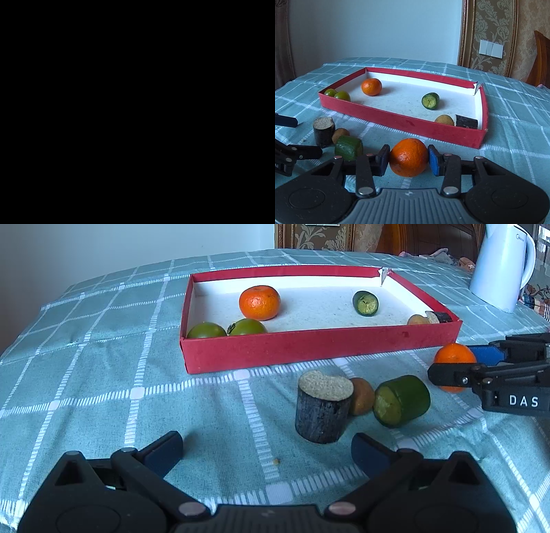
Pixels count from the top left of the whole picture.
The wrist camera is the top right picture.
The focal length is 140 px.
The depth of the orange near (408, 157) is 4.6 inches.
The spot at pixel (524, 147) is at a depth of 7.7 inches.
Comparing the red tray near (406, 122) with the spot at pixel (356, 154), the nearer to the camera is the spot at pixel (356, 154).
